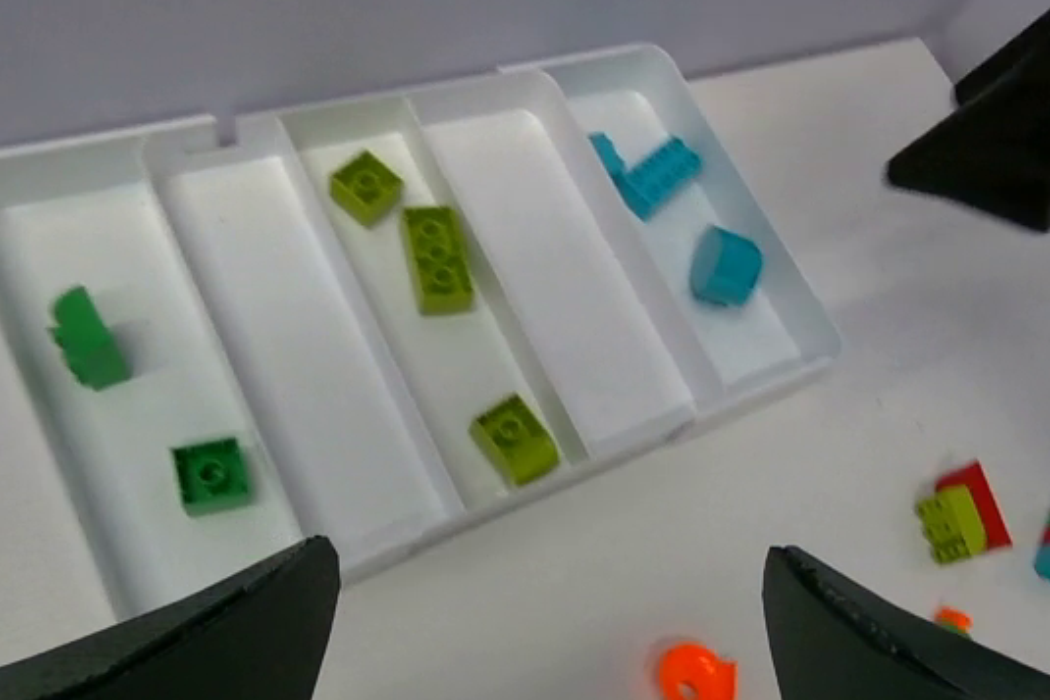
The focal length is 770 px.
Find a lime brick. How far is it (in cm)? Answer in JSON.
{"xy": [366, 187], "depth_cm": 46.3}
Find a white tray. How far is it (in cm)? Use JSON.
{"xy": [220, 263], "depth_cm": 44.0}
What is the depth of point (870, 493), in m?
0.532
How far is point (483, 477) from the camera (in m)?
0.446
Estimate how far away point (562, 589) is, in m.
0.443
